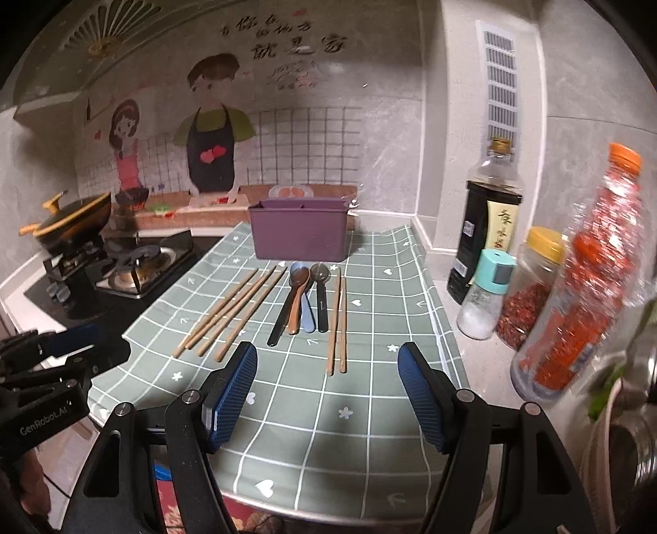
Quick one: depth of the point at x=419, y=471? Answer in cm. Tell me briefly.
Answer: From the viewpoint of this photo, the point at x=419, y=471 is 14.9 cm away.
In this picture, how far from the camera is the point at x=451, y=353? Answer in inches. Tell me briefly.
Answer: The camera sees the point at x=451, y=353 at a depth of 10.7 in.
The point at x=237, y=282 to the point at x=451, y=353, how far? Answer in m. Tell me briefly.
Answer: Measured in 3D, the distance from the point at x=237, y=282 to the point at x=451, y=353 is 0.359 m.
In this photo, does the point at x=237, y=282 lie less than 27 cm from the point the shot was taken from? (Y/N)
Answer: N.
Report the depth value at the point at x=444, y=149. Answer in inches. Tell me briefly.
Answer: The point at x=444, y=149 appears at a camera distance of 13.7 in.
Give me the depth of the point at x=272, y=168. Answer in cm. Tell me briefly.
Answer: The point at x=272, y=168 sits 58.4 cm from the camera.
